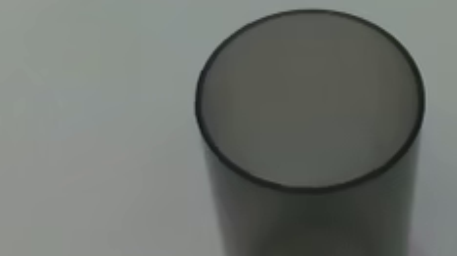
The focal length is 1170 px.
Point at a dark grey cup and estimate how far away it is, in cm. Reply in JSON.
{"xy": [309, 100], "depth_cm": 38.7}
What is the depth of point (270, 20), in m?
0.367
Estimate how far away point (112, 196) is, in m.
0.442
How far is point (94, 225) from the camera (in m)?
0.434
